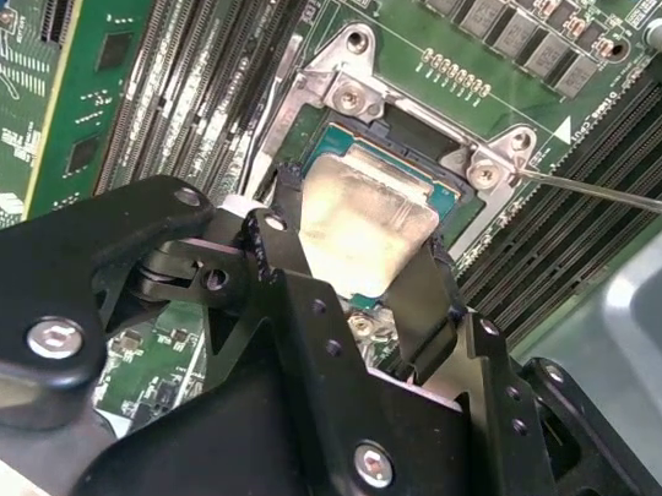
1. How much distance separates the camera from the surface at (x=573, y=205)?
6.1 inches
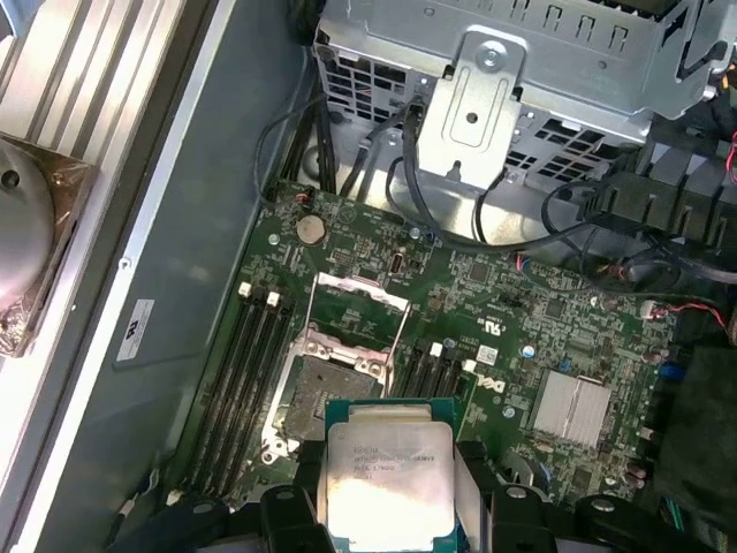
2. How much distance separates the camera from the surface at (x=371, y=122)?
13.4 inches
